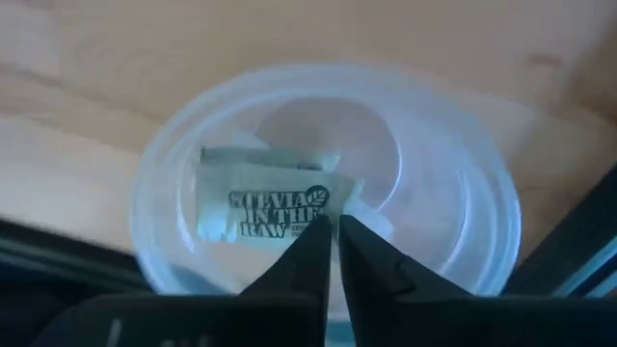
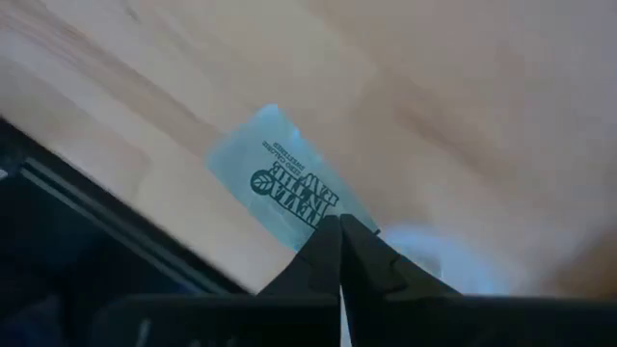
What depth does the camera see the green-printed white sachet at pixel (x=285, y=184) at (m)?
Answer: 0.108 m
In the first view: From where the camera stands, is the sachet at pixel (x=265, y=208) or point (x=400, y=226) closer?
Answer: the sachet at pixel (x=265, y=208)
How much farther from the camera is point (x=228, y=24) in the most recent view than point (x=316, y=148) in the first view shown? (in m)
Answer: 0.058 m
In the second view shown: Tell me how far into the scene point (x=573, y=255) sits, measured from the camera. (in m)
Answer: 0.189 m
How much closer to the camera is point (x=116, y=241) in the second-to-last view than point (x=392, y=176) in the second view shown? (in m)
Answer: 0.030 m
